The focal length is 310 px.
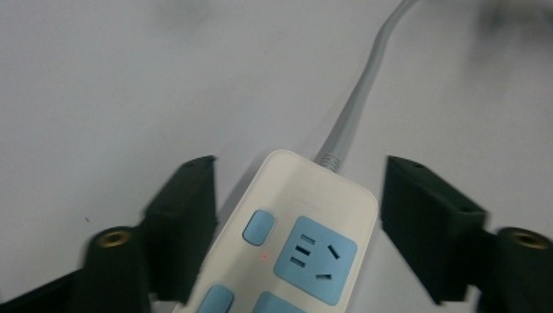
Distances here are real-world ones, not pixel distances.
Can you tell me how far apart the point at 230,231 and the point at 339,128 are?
0.12 meters

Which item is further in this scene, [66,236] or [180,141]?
[180,141]

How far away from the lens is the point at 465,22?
0.32m

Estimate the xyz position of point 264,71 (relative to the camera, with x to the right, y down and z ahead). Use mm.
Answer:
(-10, -69, 252)

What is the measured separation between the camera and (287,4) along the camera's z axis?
29.6 cm

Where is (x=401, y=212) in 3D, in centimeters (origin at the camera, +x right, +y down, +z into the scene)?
(3.6, 1.6, 9.0)

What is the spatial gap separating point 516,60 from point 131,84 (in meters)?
0.35

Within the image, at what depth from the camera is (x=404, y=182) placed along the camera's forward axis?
8.9 cm

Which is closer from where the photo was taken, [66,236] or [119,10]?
[66,236]

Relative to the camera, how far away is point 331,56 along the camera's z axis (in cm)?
27.1

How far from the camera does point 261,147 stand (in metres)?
0.22

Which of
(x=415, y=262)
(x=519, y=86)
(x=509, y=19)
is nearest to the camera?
(x=415, y=262)

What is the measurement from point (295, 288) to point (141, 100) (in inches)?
6.61

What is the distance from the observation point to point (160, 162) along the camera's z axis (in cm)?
20.3

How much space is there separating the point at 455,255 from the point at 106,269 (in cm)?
7.4

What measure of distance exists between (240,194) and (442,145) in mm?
160

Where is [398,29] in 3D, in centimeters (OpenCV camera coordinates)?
(11.7, -12.3, 29.9)

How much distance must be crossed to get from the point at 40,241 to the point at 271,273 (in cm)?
13.3

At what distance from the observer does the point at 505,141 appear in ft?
0.82

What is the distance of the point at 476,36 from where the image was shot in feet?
1.02

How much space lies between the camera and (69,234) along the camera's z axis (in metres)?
0.17

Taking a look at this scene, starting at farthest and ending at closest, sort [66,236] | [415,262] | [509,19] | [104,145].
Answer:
1. [509,19]
2. [104,145]
3. [66,236]
4. [415,262]
